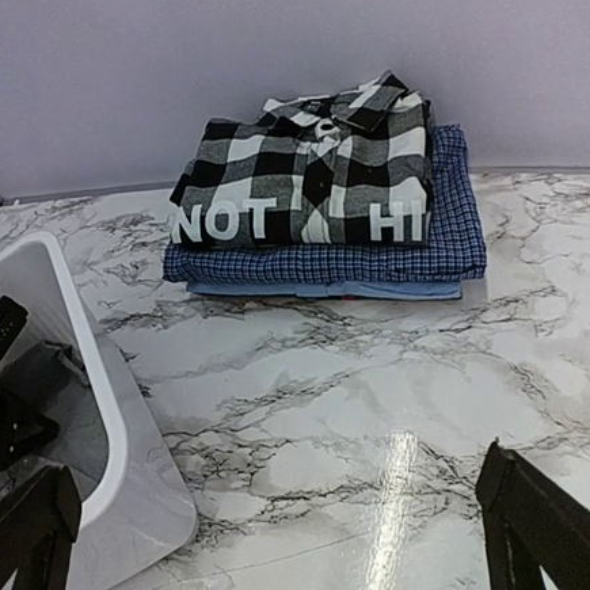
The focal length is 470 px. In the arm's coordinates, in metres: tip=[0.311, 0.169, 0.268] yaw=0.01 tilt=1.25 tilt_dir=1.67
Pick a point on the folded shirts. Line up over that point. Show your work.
Folded shirts: at (311, 170)
Where the gripper would land: (365, 582)
Gap right in the image ≈ 0.006 m (as if seen from straight overhead; perspective puts the point's pixel left of the landing spot)
Gap up in the image ≈ 0.310 m
Image right, in the arm's axes = (cos(yaw), sin(yaw)) = (cos(0.01), sin(0.01)) = (1.000, 0.010)
Image up, in the arm's axes = (-sin(yaw), cos(yaw)) = (-0.010, 1.000)
Move = gap right · image right + gap up · image up = 0.006 · (1.000, 0.010) + 0.310 · (-0.010, 1.000) = (0.003, 0.310) m
Goal = tip + move = (0.311, 0.169) + (0.003, 0.310) = (0.314, 0.479) m
Distance to move = √(0.003² + 0.310²) = 0.310 m
Lined up to begin with (within 0.02 m)? 0.310 ≥ 0.02, so no
